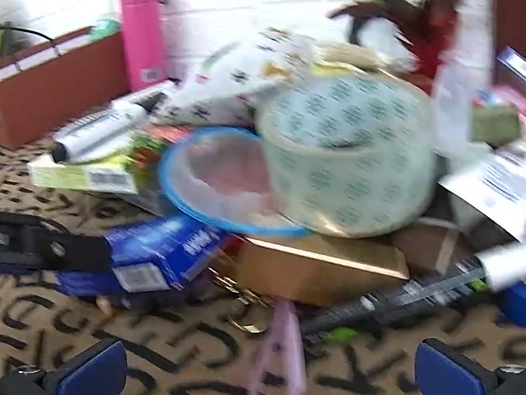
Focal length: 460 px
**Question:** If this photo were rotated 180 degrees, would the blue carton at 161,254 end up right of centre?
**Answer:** yes

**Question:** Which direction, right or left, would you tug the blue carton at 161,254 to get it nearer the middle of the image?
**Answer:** right

